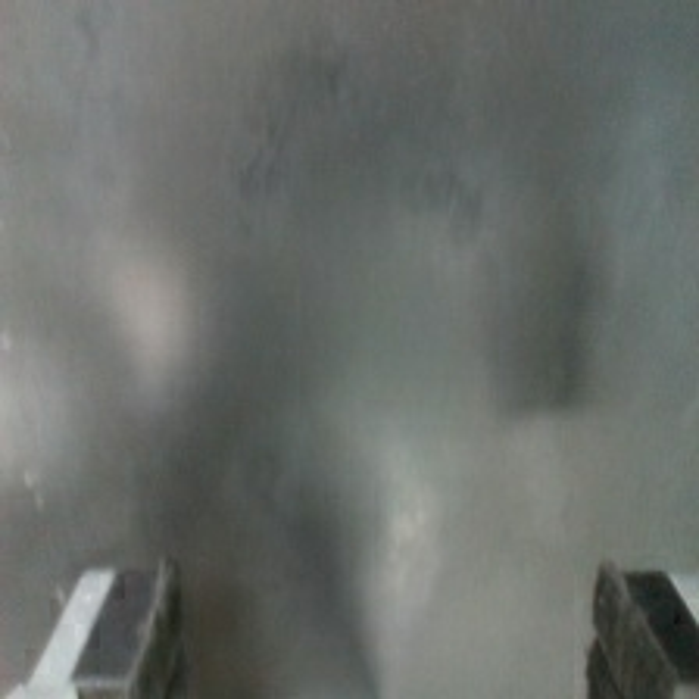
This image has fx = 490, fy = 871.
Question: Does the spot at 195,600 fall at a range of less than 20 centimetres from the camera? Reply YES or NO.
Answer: YES

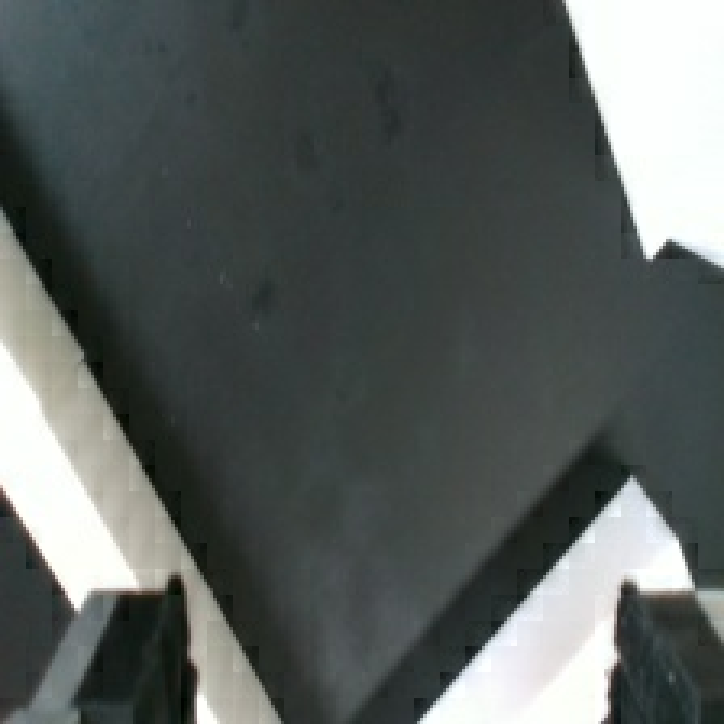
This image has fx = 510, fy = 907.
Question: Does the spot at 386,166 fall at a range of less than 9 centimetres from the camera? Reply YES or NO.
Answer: NO

